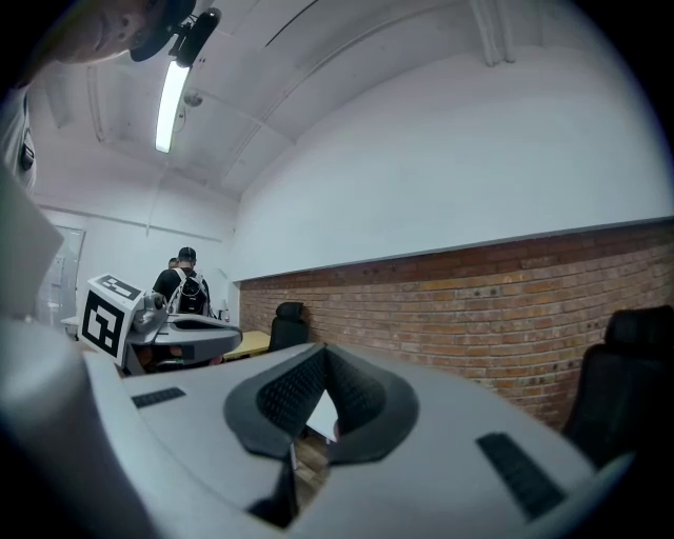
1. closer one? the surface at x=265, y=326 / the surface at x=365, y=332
The surface at x=365, y=332
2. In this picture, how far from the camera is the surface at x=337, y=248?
About 3.4 feet
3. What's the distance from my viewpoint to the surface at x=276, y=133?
About 5.0 feet
